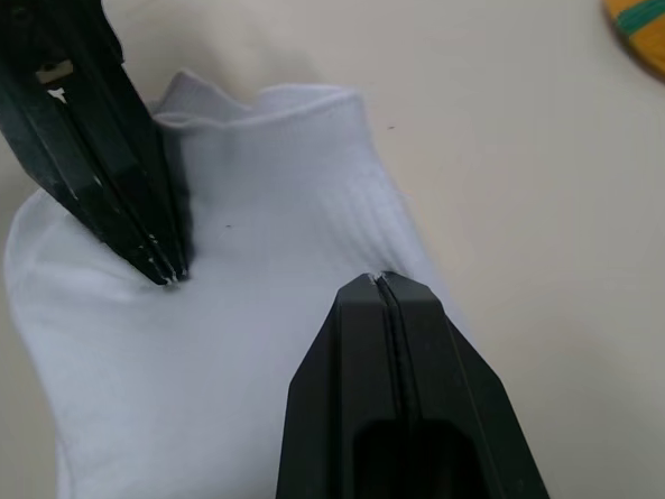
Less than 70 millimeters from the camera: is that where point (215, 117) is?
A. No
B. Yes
A
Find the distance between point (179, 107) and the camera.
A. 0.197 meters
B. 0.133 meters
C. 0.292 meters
B
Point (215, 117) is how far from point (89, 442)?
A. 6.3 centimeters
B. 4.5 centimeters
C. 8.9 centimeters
C
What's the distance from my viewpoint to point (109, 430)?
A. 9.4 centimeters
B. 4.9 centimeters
A
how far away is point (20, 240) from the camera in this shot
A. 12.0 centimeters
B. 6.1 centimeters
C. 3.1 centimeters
A
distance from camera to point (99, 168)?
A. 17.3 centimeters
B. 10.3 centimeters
B
